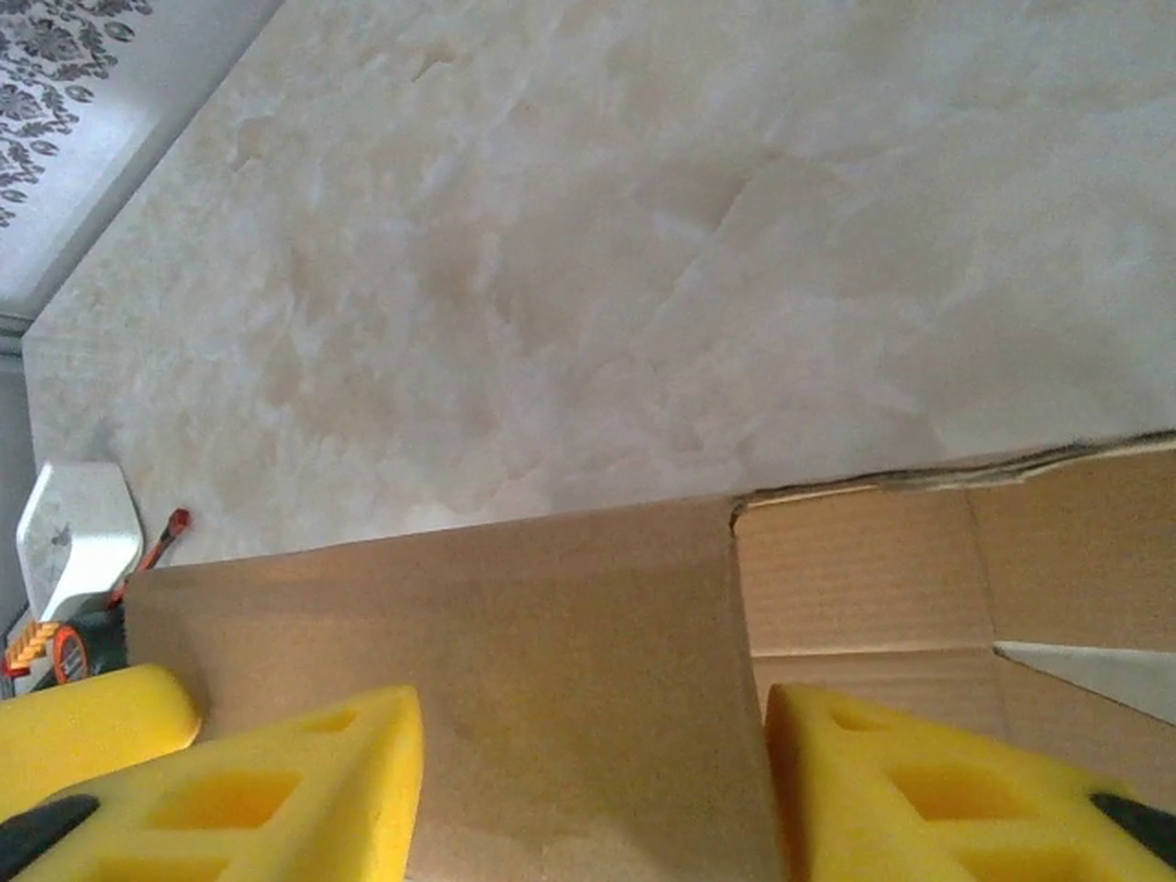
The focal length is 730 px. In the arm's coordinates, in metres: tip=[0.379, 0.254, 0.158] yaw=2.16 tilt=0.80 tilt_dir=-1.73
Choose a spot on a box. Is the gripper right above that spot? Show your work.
Box: at (581, 651)
Spot straight below the gripper: (593, 721)
Gap right in the picture ~ 0.005 m
Gap up in the picture ~ 0.011 m
Picture right, in the arm's axes = (cos(yaw), sin(yaw)) = (cos(2.16), sin(2.16)) = (-0.556, 0.831)
Picture up, in the arm's axes = (-sin(yaw), cos(yaw)) = (-0.831, -0.556)
Move = gap right * picture right + gap up * picture up = 0.005 * (-0.556, 0.831) + 0.011 * (-0.831, -0.556) = (-0.012, -0.002) m
Goal = tip + move = (0.379, 0.254) + (-0.012, -0.002) = (0.367, 0.252) m
Length of the move = sqrt((-0.012)**2 + (-0.002)**2) = 0.012 m
Lined up (within 0.02 m)? 0.012 < 0.02, so yes
